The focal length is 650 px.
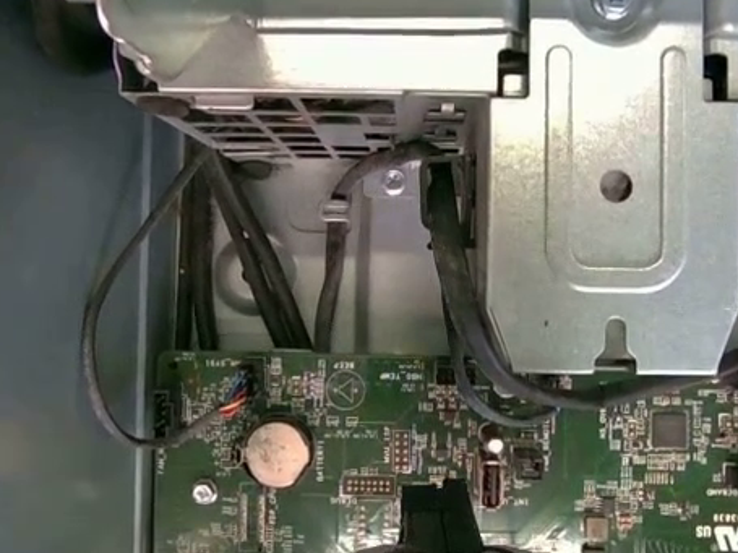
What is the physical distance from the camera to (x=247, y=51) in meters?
0.124

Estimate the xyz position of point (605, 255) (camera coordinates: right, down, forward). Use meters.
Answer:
(0.045, -0.004, 0.119)

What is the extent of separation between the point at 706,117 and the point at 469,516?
0.300 ft

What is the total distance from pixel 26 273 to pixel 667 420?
0.183 m

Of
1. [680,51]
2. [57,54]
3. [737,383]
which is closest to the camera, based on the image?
[680,51]

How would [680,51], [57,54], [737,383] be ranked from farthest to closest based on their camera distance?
[737,383] → [57,54] → [680,51]

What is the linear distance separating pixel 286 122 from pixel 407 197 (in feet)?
0.225

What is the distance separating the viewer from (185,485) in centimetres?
20.9

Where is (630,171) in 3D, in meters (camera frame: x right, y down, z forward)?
(0.049, -0.020, 0.119)

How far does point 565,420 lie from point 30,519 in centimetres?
14.7

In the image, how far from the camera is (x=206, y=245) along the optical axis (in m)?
0.223

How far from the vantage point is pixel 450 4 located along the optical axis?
120mm

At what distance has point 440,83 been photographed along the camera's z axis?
12.3 centimetres

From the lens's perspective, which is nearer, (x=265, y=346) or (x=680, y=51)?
(x=680, y=51)

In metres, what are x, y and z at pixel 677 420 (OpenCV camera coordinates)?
(0.097, 0.045, 0.199)

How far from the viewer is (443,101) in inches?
5.01

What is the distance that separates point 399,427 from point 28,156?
0.128m

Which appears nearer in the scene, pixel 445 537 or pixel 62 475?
pixel 445 537

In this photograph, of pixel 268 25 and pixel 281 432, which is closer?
pixel 268 25

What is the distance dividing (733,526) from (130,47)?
217 millimetres

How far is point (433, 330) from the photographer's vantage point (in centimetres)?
21.7

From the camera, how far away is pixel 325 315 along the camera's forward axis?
21.8cm

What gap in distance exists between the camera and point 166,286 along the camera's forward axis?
0.711ft
